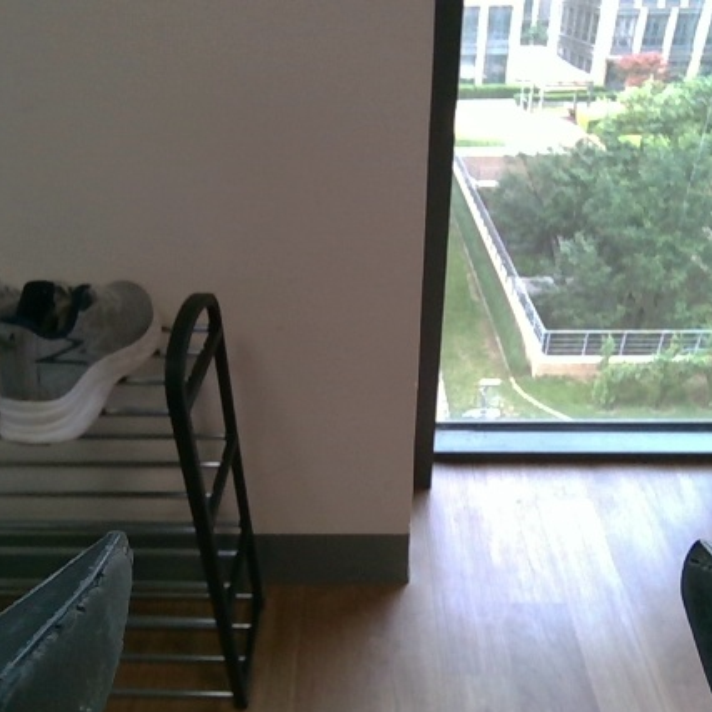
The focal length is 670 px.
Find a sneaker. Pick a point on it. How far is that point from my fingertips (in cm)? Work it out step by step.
Where the fingertips would meet: at (405, 557), depth ~ 10.0 cm
Sneaker: at (74, 340), depth ~ 56.4 cm
Ahead = object depth - fingertip depth = 56.4 - 10.0 = 46.4 cm
Right of the fingertips ~ -24.6 cm
Down from the fingertips ~ -8.0 cm
Straight-line distance = sqrt(ahead**2 + right**2 + down**2) = sqrt(46.4**2 + (-24.6)**2 + (-8.0)**2) = 53.1 cm
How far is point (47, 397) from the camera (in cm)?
55.3
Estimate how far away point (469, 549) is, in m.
1.15
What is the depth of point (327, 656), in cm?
96.3
